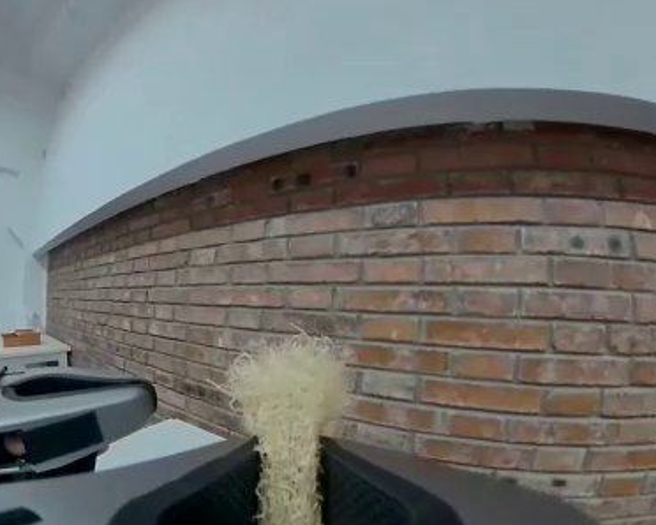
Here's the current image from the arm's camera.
what is distance between the spot at (76, 157) and the scrubber at (288, 437)
Spell it out.
seventy-five inches
In this picture, how far from the camera is the scrubber at (288, 437)? Spell it out.
three inches
What's the 3D distance the spot at (66, 171) to the spot at (445, 423)? Spell it out.
eighty-seven inches
how far is the spot at (415, 344) from the spot at (82, 423) in real life
Spell it out.
twenty-one inches
Guess how far the spot at (415, 344) is from the lens. Spell it out.
twenty inches
Find the distance between the spot at (60, 184) and the camera. Spell it out.
forty-eight inches
The spot at (66, 171) — depth? Spell it out.
forty-seven inches
